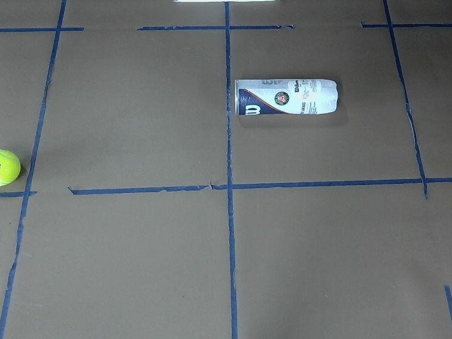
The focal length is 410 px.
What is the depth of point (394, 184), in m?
0.848
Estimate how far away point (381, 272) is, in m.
0.778
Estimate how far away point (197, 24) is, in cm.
99.6
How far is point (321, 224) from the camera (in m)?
0.810
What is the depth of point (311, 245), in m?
0.791
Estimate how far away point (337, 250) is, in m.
0.791
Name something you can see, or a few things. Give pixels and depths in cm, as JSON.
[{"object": "clear tennis ball can", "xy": [252, 97], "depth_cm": 84.3}]
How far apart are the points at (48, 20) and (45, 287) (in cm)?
60.1
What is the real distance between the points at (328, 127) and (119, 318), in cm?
55.0
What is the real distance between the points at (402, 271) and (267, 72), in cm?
50.4
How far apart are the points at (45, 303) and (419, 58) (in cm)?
93.3
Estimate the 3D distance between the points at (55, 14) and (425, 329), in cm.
103.4
